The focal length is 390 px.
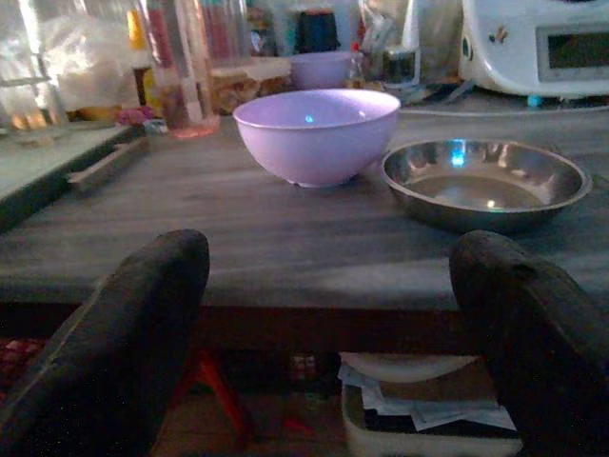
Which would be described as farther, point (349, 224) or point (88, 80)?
point (88, 80)

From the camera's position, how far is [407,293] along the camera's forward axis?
0.210 metres

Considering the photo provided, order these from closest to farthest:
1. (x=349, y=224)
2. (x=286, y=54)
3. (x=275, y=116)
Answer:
(x=349, y=224), (x=275, y=116), (x=286, y=54)

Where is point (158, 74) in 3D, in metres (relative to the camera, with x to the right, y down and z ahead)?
(-0.180, -0.189, 0.468)

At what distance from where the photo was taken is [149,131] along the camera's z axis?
1.730ft

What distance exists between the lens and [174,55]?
1.492 feet

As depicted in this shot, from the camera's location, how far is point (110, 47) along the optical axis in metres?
0.533

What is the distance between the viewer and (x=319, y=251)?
245mm

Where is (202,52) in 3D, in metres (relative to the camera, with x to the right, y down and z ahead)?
(-0.129, -0.220, 0.478)

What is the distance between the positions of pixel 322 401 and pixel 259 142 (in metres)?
0.801

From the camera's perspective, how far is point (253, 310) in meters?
0.228

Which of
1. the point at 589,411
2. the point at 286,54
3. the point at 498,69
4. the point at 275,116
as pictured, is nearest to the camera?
the point at 589,411

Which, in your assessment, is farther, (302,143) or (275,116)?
(275,116)

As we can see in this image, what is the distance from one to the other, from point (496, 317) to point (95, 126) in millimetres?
561

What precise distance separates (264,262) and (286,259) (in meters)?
0.014

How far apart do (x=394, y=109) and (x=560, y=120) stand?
0.281 metres

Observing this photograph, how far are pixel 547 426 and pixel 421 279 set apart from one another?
151mm

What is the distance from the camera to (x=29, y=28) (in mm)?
523

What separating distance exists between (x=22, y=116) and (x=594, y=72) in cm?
71.5

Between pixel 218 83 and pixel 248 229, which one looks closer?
pixel 248 229

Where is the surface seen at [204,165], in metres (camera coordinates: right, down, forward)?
(-0.109, -0.069, 0.410)

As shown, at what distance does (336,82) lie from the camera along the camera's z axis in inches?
24.32

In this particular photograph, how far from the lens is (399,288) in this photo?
212 millimetres
